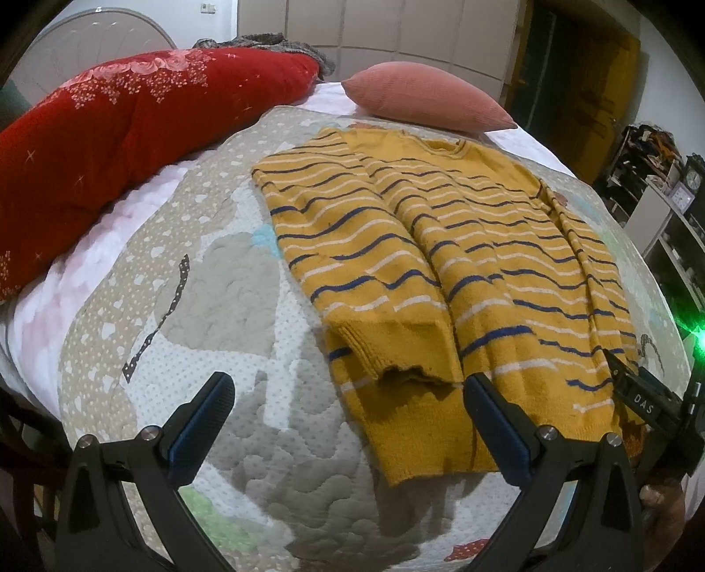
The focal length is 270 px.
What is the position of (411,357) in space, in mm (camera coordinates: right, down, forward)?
(32, 33, 136)

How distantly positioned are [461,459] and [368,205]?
20.7cm

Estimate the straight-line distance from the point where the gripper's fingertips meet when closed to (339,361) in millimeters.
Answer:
22

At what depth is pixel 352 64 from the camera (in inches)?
59.63

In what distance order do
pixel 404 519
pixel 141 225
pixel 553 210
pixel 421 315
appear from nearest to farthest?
pixel 404 519 < pixel 421 315 < pixel 141 225 < pixel 553 210

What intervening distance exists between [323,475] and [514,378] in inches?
4.44

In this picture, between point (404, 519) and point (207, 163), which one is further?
point (207, 163)

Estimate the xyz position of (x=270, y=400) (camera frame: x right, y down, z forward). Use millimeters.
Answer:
(-46, 61, 141)

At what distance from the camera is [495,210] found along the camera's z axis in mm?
294

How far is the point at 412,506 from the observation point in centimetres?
11.3

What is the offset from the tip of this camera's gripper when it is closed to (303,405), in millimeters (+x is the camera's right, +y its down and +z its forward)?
(-26, 28, 12)

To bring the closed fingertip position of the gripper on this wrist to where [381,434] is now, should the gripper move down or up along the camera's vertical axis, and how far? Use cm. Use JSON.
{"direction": "down", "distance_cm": 3.6}

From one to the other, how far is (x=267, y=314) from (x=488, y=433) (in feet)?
0.502

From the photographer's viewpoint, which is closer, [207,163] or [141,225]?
[141,225]

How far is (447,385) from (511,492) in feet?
0.302

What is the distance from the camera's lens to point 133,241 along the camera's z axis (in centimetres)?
22.1

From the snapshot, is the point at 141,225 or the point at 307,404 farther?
the point at 141,225

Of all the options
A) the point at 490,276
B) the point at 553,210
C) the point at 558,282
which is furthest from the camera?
the point at 553,210

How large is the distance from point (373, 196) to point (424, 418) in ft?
0.658

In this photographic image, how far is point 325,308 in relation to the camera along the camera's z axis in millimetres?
165

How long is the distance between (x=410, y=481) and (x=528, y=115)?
3.558m

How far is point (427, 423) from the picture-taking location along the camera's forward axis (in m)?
0.126

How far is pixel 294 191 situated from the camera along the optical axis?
26.8 centimetres

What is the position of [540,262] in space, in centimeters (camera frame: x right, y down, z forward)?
(19.9, -3.3, 23.0)

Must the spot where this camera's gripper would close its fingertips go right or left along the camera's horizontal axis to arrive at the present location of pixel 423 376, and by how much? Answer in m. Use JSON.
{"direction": "right", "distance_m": 0.040}

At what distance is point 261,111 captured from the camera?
45.9 centimetres

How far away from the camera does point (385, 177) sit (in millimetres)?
289
